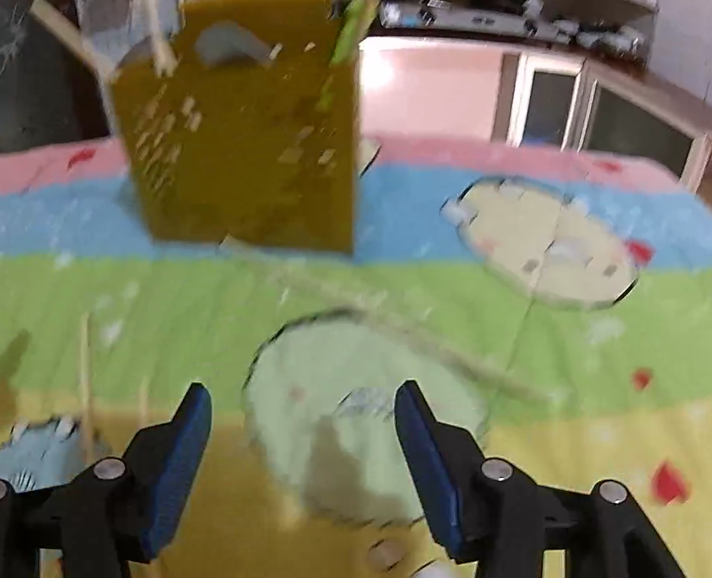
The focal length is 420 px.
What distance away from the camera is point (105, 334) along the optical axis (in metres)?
0.210

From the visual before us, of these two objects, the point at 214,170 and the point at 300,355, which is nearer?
the point at 300,355

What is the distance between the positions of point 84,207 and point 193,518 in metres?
0.285

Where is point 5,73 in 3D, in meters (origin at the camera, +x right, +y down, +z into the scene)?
(-1.284, -0.822, 0.985)

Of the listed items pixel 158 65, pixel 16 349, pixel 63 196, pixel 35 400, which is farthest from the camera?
pixel 63 196

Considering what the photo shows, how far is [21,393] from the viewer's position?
0.174 metres

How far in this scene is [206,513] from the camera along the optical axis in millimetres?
146

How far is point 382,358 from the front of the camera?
209 mm

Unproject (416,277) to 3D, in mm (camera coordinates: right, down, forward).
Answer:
(37, -7, 256)

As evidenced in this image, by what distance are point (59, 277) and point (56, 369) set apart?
8.6 cm

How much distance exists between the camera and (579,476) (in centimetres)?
15.9

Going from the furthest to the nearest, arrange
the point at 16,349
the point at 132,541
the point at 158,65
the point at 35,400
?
1. the point at 158,65
2. the point at 16,349
3. the point at 35,400
4. the point at 132,541

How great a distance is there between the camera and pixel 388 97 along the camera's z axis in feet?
3.714

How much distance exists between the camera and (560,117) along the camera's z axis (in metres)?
1.328

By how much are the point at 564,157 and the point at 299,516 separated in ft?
1.333

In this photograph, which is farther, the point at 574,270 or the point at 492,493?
the point at 574,270

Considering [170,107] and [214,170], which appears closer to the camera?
[170,107]

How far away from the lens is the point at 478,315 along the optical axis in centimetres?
23.3

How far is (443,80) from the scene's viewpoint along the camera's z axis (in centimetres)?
115.2

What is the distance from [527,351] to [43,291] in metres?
0.311

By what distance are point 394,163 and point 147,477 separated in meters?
0.326

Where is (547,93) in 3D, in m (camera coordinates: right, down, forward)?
(0.692, -0.669, 1.241)

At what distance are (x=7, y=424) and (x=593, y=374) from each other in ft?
1.054
